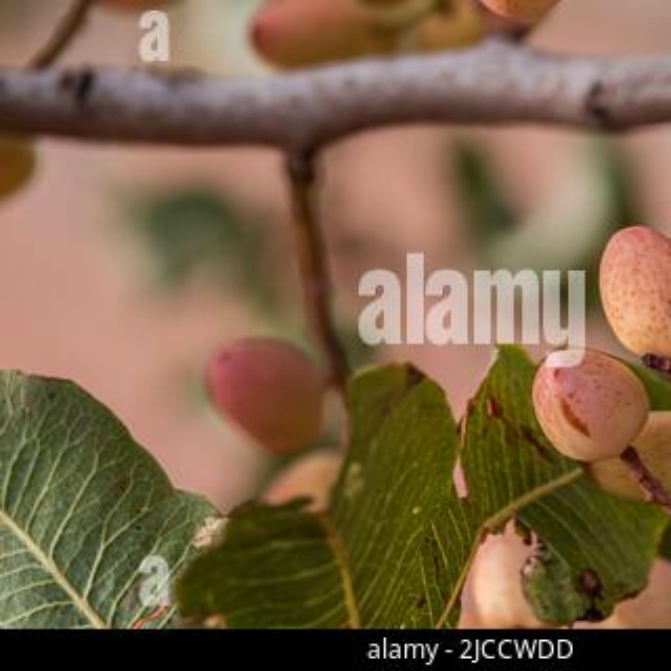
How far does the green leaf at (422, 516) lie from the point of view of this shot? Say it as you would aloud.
Four hundred forty-eight millimetres.
